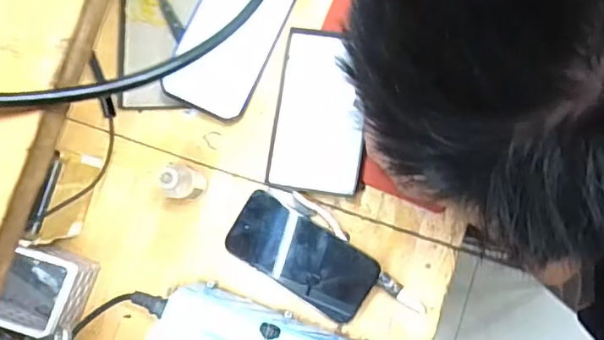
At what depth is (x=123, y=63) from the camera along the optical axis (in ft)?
2.021

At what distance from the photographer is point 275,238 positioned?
0.579m

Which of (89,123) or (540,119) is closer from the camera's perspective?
(540,119)

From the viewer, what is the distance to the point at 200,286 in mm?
571

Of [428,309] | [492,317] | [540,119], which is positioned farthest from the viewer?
[492,317]

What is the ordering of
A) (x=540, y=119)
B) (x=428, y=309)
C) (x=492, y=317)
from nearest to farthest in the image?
(x=540, y=119), (x=428, y=309), (x=492, y=317)

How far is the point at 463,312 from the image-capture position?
47.88 inches

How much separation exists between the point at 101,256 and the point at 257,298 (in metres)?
0.183

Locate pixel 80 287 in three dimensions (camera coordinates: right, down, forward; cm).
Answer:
(-23.3, 12.4, 57.4)

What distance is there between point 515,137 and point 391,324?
38.7 cm

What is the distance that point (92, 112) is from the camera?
2.003ft

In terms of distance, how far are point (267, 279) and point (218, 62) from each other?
240 millimetres

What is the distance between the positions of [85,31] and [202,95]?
0.367 m

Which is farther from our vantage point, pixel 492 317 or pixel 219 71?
pixel 492 317

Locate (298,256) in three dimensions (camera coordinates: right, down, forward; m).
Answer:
(-0.004, 0.092, 0.577)

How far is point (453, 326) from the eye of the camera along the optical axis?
1225 mm

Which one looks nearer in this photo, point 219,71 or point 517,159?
point 517,159

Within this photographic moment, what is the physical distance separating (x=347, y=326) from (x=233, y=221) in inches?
6.51

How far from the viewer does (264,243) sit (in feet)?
1.908

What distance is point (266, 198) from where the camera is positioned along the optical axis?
0.577 m

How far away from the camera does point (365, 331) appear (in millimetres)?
576

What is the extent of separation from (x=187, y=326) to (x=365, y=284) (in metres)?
0.186

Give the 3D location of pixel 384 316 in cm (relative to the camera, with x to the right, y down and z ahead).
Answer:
(8.6, 15.4, 57.1)
